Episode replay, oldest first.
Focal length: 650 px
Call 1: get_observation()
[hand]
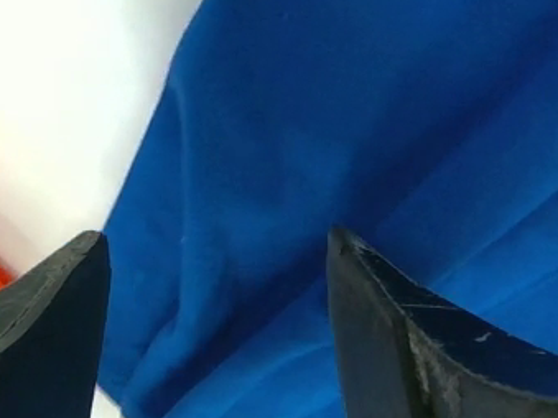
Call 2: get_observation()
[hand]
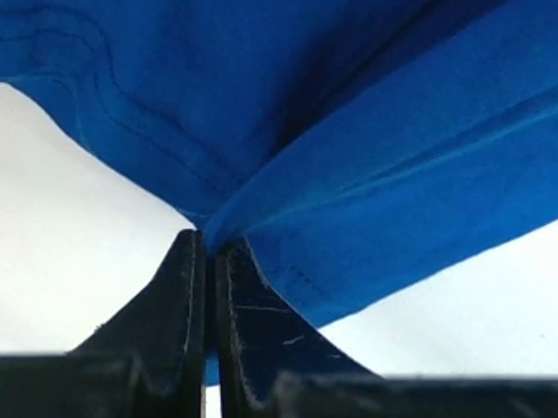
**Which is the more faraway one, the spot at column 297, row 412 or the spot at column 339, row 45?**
The spot at column 339, row 45, it's more distant.

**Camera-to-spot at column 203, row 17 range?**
The depth is 5.3 inches.

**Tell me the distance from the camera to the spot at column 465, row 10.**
Close to 4.8 inches.

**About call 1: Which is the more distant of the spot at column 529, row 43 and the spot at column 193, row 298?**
I think the spot at column 193, row 298.

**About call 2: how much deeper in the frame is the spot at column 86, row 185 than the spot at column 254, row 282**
3.5 inches, approximately.

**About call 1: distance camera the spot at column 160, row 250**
Maybe 7.2 inches.

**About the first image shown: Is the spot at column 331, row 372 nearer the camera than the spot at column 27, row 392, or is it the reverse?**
Going with the spot at column 27, row 392.

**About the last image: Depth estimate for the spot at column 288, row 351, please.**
Maybe 3.2 inches.

